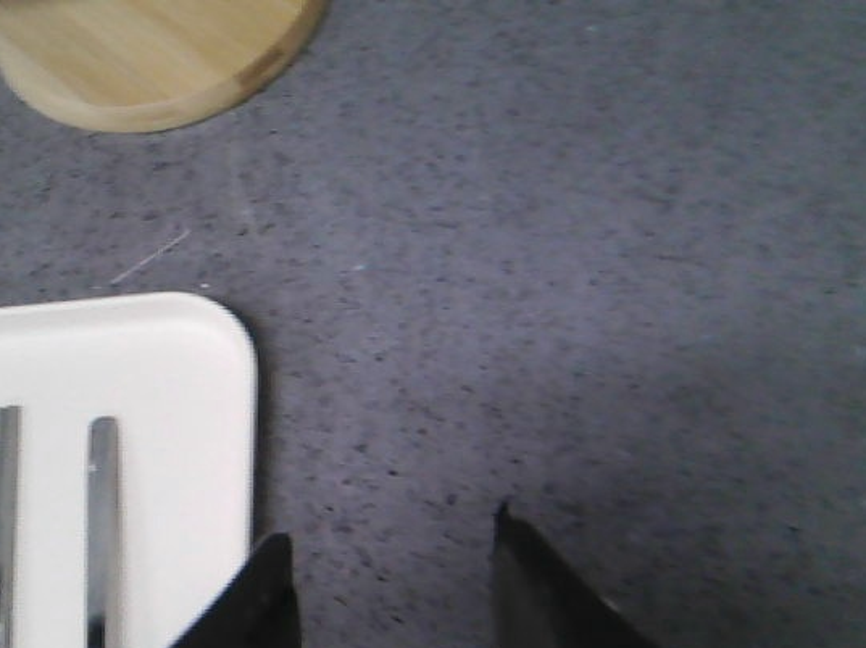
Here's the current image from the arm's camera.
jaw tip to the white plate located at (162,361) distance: 19.4cm
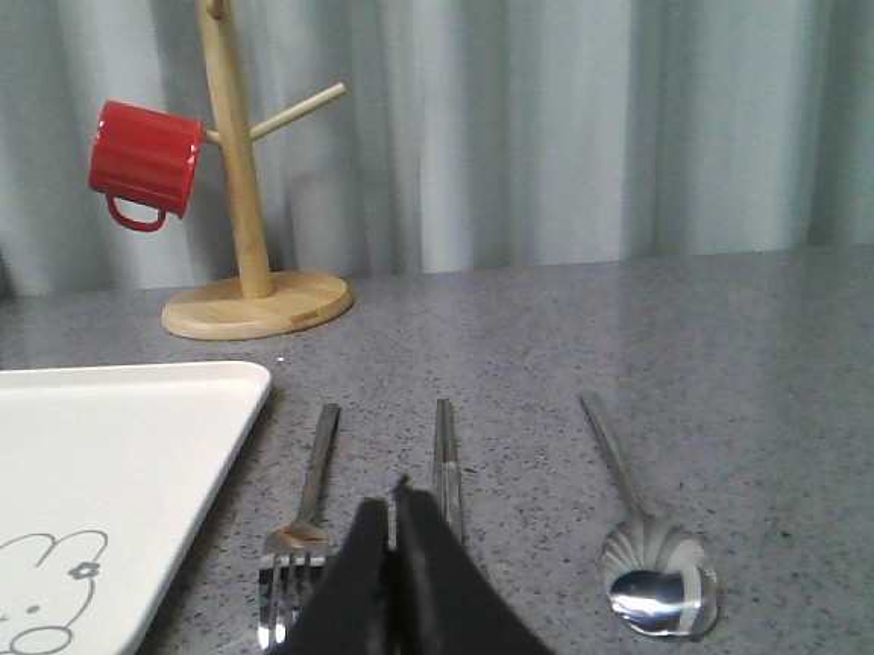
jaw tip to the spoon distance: 16.9cm
